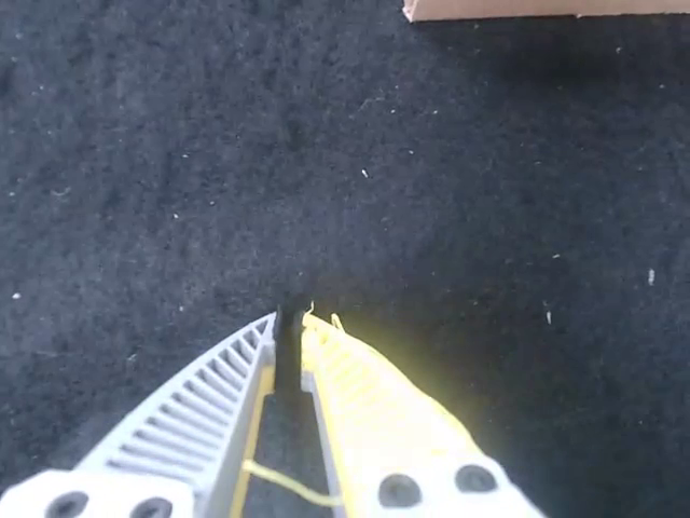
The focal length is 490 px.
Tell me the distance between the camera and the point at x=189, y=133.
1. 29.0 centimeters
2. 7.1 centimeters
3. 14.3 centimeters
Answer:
3. 14.3 centimeters
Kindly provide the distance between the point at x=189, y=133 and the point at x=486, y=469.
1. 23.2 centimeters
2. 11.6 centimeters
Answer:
2. 11.6 centimeters
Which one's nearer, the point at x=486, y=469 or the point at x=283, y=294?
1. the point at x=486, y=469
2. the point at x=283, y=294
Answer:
1. the point at x=486, y=469
